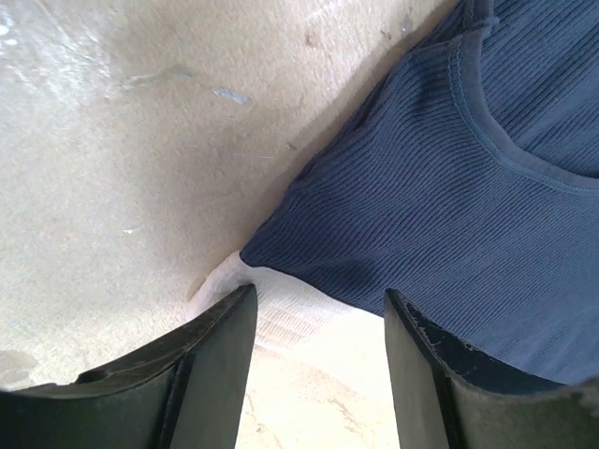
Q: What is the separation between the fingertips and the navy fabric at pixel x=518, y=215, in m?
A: 0.086 meters
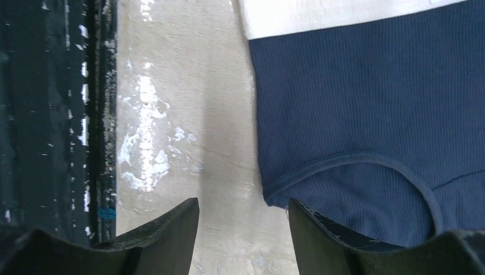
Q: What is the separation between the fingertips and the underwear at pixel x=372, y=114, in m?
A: 0.102 meters
